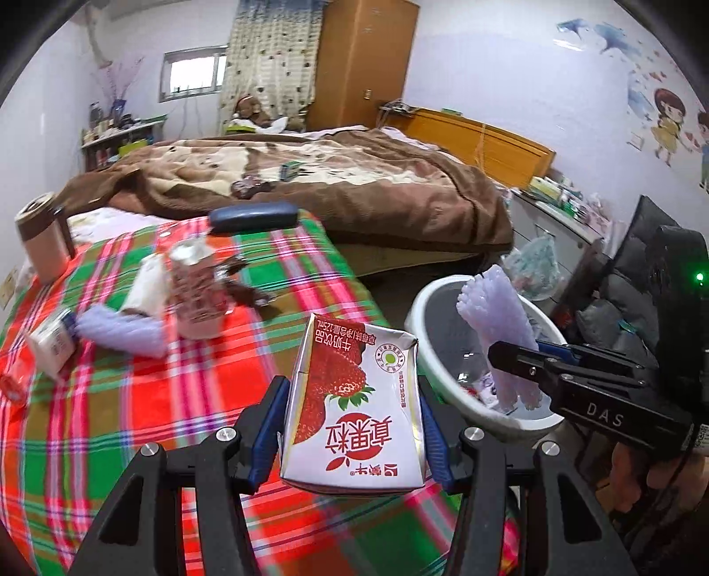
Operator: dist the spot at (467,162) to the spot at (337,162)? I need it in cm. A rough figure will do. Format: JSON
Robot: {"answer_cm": 81}
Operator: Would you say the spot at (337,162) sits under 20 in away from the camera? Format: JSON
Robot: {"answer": false}
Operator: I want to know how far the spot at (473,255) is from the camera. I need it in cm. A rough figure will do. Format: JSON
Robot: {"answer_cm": 98}
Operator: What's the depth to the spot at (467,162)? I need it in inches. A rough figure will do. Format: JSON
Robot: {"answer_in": 52}
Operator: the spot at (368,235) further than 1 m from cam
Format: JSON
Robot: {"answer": false}
